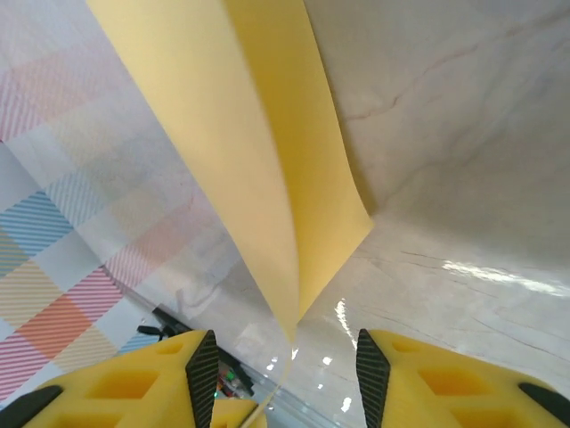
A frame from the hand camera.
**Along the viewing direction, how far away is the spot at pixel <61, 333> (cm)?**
Roughly 62.7 centimeters.

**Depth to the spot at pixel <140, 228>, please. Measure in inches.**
Close to 12.1 inches.

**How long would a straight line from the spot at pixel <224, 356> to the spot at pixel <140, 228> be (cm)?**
It comes to 19.2 centimeters.

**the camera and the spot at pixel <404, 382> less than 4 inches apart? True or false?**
true

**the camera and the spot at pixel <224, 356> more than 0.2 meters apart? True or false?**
true

